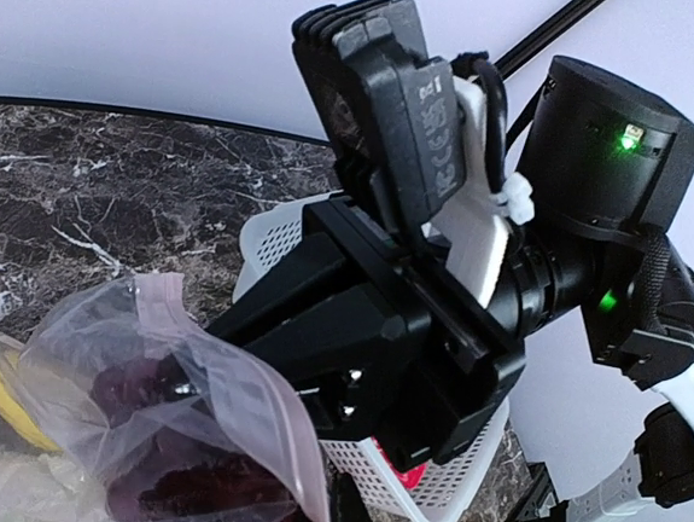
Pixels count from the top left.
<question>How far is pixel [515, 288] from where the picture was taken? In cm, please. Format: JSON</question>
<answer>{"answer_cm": 15.2}</answer>
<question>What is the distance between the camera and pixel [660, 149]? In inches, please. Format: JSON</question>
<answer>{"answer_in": 4.8}</answer>
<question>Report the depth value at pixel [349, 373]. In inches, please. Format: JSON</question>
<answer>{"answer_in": 4.7}</answer>
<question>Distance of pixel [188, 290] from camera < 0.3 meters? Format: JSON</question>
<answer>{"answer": false}</answer>
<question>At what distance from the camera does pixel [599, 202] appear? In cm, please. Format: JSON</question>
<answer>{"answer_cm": 13.8}</answer>
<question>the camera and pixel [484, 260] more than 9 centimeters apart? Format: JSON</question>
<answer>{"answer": true}</answer>
